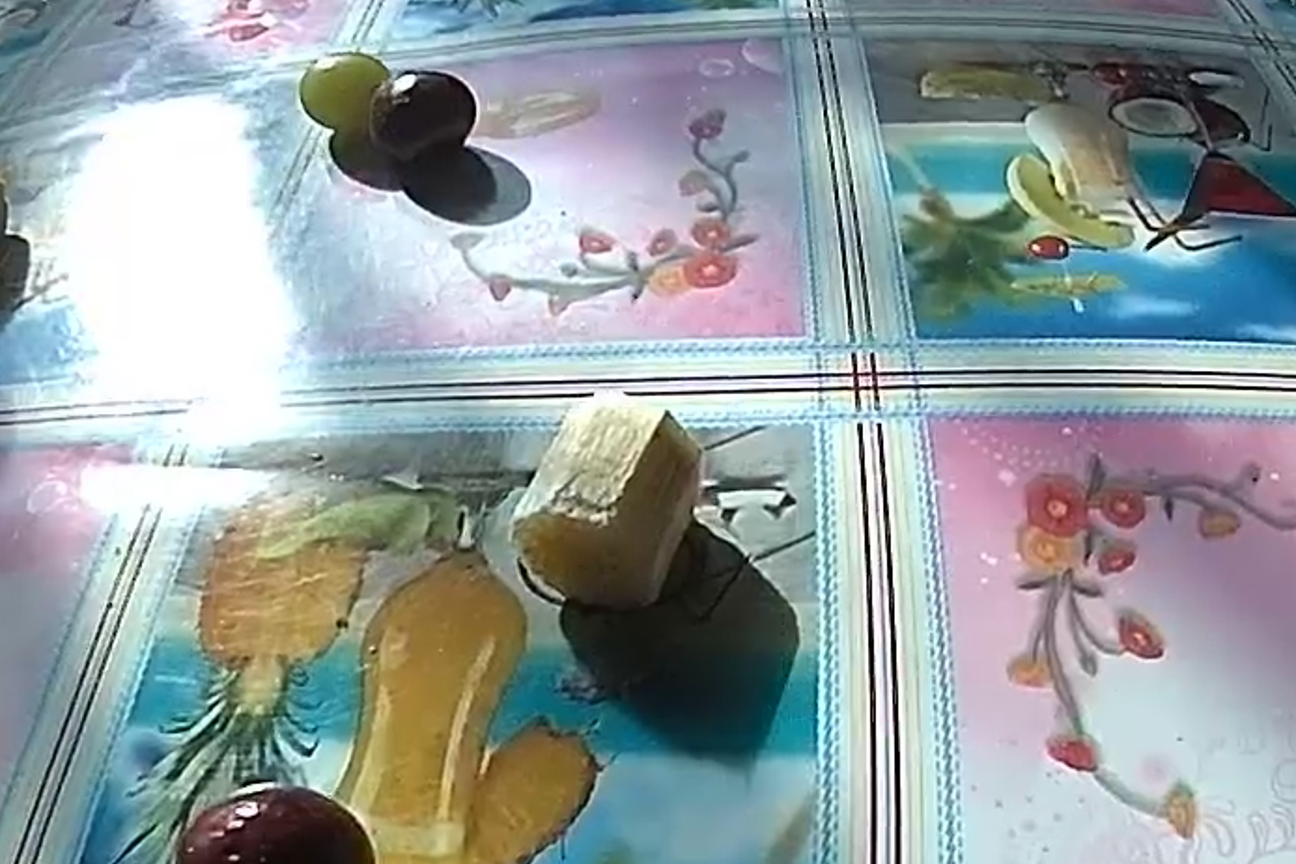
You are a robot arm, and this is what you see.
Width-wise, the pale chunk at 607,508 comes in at 2.6 centimetres.
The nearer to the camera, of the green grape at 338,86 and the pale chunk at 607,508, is the pale chunk.
